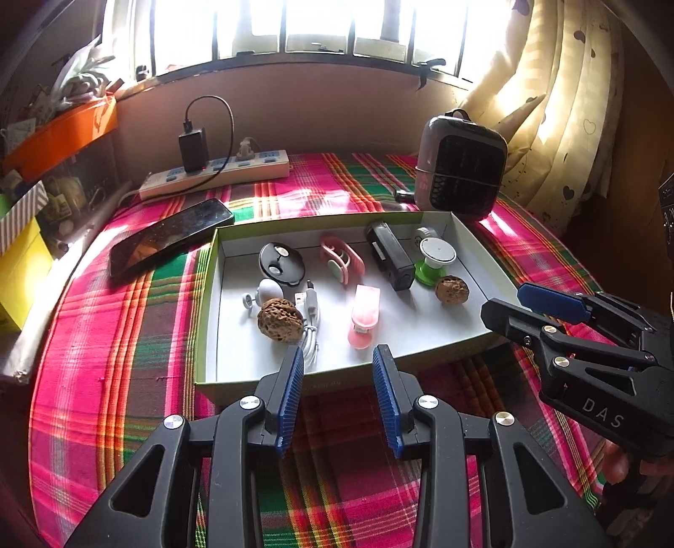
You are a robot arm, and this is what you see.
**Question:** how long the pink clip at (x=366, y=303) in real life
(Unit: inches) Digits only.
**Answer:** 1.9

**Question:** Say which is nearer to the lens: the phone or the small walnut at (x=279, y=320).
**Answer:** small walnut

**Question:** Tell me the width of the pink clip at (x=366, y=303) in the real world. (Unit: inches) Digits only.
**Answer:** 0.7

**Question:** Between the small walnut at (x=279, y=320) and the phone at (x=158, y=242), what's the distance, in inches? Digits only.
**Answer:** 7.5

